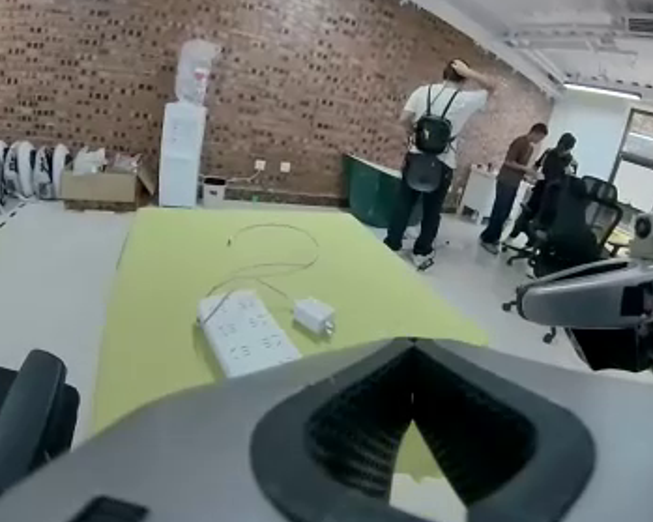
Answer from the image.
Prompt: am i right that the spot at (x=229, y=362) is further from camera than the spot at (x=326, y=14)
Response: no

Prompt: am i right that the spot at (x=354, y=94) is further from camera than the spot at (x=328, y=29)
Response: yes

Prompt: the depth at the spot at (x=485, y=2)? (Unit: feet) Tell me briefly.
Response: Approximately 6.7 feet.

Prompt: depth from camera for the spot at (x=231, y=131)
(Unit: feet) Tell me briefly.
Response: The depth is 8.1 feet.

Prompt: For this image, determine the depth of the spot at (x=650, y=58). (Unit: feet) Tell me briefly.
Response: Estimated at 4.4 feet.

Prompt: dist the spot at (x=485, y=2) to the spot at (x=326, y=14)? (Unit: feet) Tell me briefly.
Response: Best guess: 6.4 feet.

